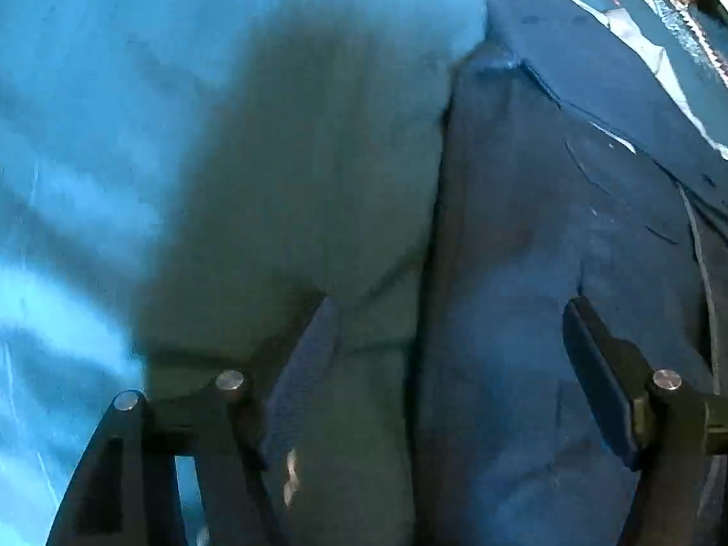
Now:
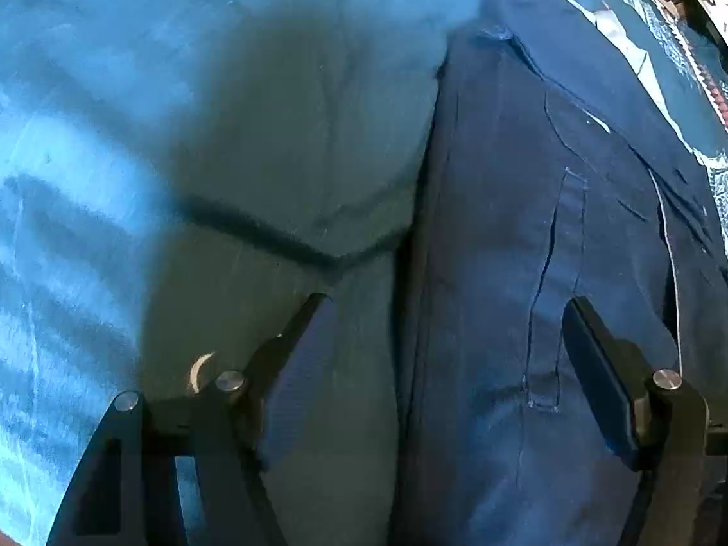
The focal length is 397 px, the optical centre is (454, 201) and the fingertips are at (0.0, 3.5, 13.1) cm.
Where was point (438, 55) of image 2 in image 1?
[446, 96]
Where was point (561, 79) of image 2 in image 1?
[578, 101]
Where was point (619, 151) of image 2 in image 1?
[644, 169]
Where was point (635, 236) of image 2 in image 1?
[669, 260]
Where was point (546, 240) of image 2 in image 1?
[574, 272]
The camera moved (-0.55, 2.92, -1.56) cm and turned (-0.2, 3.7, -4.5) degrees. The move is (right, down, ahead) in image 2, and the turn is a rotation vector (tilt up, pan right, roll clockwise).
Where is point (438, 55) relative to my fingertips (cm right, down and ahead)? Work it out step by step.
In image 1: (446, 96)
Lens distortion: too large to triangulate
Depth by eye: about 22.2 cm
Right of the camera: about -0.9 cm
Down from the camera: about -8.6 cm
From the fingertips = (right, down, depth) - fingertips = (-0.9, -8.6, 22.2) - (0.0, 3.5, 13.1) = (-0.9, -12.1, 9.1) cm
Between the fingers? no
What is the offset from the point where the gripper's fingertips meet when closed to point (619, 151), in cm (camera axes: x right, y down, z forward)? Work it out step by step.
In image 1: (644, 169)
Lens distortion: too large to triangulate
Depth by eye: about 33.5 cm
Right of the camera: about 14.9 cm
Down from the camera: about -4.6 cm
From the fingertips = (right, down, depth) - fingertips = (14.9, -4.6, 33.5) - (0.0, 3.5, 13.1) = (14.9, -8.1, 20.4) cm
Between the fingers? no
